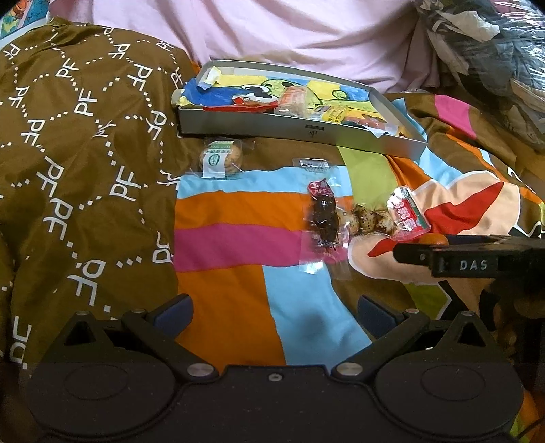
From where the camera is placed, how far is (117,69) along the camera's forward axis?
20.8 centimetres

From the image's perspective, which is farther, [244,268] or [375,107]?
[375,107]

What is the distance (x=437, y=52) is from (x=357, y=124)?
1.420 feet

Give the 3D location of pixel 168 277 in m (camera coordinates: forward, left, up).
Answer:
(0.174, 0.078, -0.031)

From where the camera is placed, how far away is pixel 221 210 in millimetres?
227

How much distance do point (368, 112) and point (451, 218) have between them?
0.266 metres

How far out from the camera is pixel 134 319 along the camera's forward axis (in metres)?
0.084

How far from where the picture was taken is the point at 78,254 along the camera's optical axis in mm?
148

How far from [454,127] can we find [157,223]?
1.655 ft

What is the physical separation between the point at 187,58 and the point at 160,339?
396mm

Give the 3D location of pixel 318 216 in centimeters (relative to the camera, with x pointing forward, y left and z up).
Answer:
(24.7, -4.3, 1.8)

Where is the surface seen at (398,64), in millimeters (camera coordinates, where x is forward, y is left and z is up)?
(486, -314, 436)

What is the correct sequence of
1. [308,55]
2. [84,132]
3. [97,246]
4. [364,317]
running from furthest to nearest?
[308,55]
[84,132]
[97,246]
[364,317]

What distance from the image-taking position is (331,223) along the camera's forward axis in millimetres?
249

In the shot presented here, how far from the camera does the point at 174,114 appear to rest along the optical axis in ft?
0.884

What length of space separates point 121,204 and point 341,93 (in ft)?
1.528

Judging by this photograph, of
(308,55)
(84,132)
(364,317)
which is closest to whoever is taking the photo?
(364,317)

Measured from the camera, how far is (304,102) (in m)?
0.275

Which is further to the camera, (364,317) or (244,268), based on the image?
(244,268)

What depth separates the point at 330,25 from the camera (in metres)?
0.395

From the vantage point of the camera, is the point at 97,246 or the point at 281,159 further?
the point at 281,159

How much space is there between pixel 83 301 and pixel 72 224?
67 millimetres

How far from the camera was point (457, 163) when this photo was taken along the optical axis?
1.080ft
